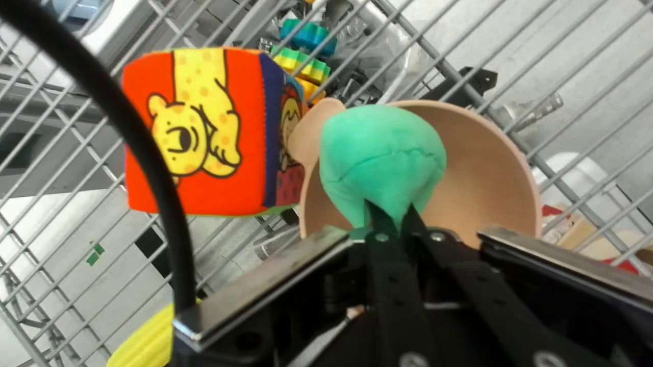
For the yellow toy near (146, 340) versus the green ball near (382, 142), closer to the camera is the green ball.
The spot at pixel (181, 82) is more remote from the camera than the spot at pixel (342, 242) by 55 mm.
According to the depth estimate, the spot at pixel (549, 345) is 73 mm from the camera.
